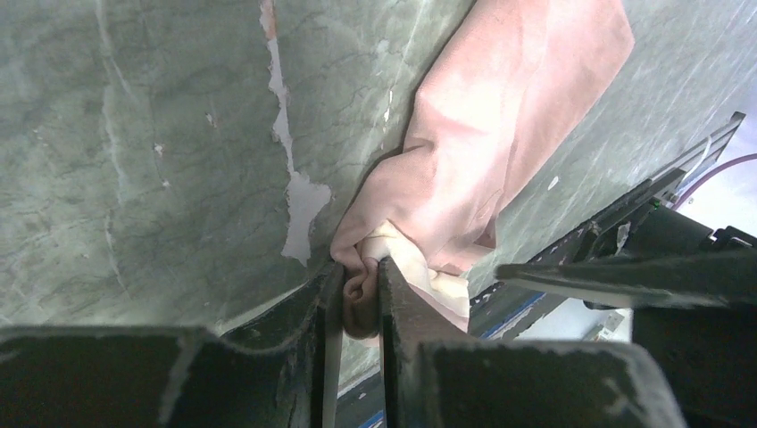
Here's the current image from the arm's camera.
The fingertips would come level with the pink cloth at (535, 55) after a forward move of 6 cm.
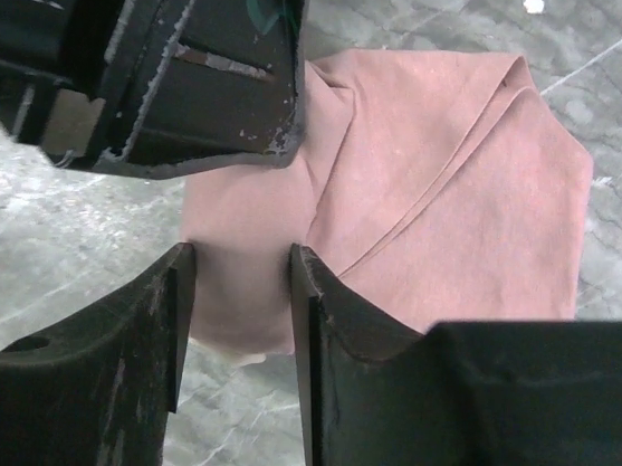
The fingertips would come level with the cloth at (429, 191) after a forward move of 2 cm.
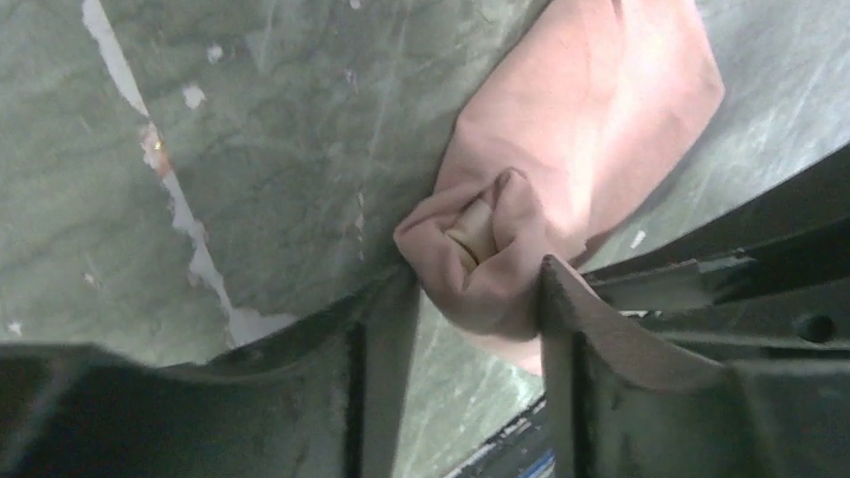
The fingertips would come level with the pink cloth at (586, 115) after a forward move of 4 cm.
